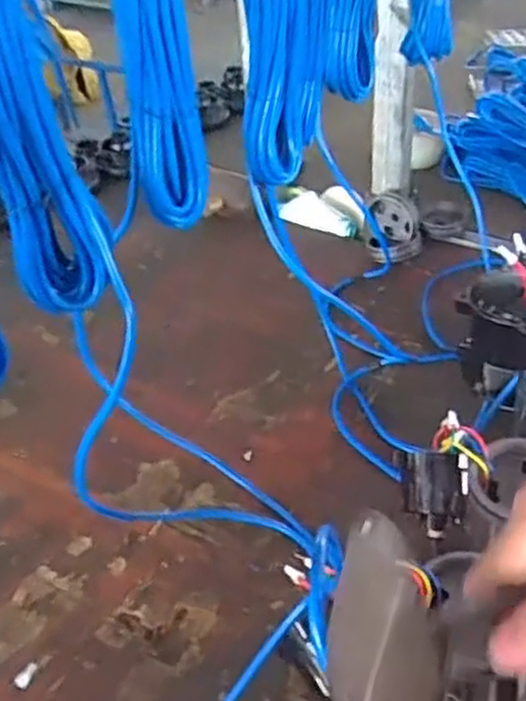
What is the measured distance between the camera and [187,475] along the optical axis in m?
0.89

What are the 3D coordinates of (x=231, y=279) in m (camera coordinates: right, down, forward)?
(-0.048, -0.124, 1.267)

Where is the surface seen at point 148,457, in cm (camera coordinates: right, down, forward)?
(-13.9, 13.3, 96.1)

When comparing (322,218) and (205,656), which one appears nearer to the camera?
(205,656)

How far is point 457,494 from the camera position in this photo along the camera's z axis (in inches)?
27.37

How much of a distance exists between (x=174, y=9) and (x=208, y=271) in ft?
2.44

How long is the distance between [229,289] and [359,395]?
1.300 ft

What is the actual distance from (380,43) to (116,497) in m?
0.73

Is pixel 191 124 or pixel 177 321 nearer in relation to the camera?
pixel 191 124

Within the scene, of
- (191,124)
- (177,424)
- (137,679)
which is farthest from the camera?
(177,424)

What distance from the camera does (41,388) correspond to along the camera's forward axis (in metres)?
1.02

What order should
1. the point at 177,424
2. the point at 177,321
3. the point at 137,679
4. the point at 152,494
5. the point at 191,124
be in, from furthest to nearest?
1. the point at 177,321
2. the point at 177,424
3. the point at 152,494
4. the point at 137,679
5. the point at 191,124

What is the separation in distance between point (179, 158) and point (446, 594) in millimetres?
401

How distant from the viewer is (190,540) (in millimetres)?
821

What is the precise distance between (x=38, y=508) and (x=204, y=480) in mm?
189

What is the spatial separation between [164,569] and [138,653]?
94 millimetres

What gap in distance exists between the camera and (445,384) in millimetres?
963

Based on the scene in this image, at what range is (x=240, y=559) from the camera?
79.1 centimetres

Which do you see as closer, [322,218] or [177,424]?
[177,424]

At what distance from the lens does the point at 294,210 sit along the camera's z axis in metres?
1.36

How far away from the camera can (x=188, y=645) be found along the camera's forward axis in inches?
28.37

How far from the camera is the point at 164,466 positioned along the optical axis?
0.91 metres

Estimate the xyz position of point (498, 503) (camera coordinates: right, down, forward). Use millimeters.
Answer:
(192, 123, 583)
